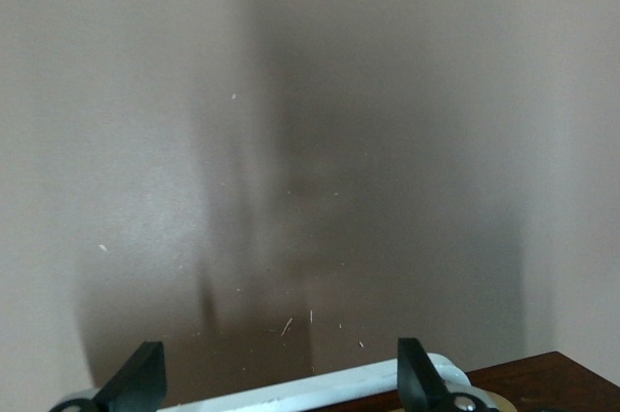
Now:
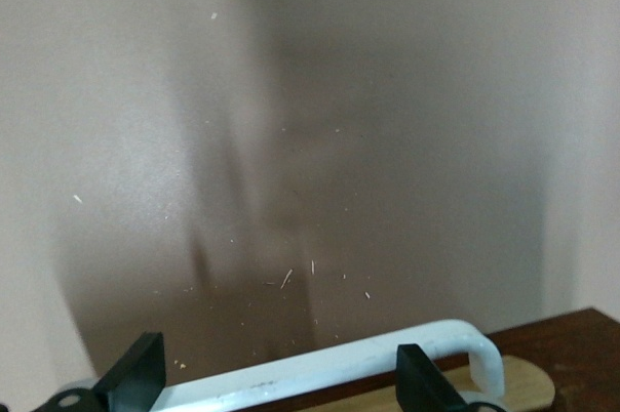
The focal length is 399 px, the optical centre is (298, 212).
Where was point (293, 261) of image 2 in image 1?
[293, 311]
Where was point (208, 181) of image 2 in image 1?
[221, 236]
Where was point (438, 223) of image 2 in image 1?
[426, 279]
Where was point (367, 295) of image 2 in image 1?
[361, 345]
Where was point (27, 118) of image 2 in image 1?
[67, 176]
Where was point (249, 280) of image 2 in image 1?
[253, 327]
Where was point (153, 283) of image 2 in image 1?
[164, 327]
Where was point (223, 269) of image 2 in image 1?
[229, 315]
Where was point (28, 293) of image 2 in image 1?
[48, 334]
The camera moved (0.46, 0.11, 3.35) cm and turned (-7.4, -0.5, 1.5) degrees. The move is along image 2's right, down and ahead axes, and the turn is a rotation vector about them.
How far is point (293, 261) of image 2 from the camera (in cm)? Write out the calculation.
Same point in image 1: (293, 311)
Lens distortion: small
Without the rotation = (293, 311) rotated by (7.4, 0.5, -1.5) degrees = (298, 258)
Disparity in x = 298 - 293 = 5 px, too small to triangulate
Estimated depth ≈ 29.1 cm
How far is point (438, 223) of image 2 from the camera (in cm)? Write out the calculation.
Same point in image 1: (426, 279)
Lens distortion: small
Without the rotation = (426, 279) rotated by (7.4, 0.5, -1.5) degrees = (429, 224)
Disparity in x = 429 - 438 = -9 px, too small to triangulate
Estimated depth ≈ 30.0 cm
